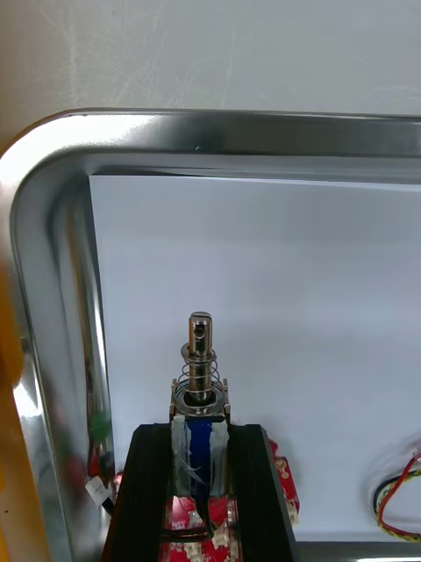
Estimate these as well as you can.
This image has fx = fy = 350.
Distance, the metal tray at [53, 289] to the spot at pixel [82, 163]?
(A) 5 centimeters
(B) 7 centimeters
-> (A) 5 centimeters
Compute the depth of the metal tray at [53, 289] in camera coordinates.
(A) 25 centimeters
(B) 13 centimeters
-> (B) 13 centimeters
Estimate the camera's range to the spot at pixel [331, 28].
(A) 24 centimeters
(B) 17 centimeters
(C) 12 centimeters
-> (C) 12 centimeters
